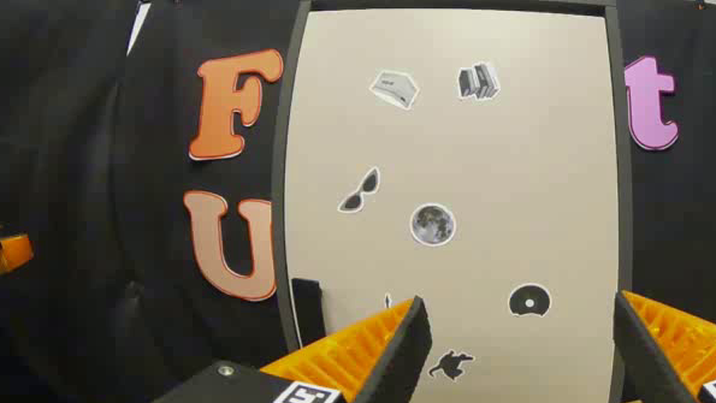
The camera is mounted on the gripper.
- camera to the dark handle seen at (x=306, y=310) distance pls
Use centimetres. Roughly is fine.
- The dark handle seen at (x=306, y=310) sits about 40 centimetres away.
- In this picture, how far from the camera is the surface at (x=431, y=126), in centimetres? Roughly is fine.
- I'd estimate 39 centimetres.
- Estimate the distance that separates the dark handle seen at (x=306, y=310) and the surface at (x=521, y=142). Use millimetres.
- I'd say 305 millimetres.
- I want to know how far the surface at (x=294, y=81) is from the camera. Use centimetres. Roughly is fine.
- About 43 centimetres.
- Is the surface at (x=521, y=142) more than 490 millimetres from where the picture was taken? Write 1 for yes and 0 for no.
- 0
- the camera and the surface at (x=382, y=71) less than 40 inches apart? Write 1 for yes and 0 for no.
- 1
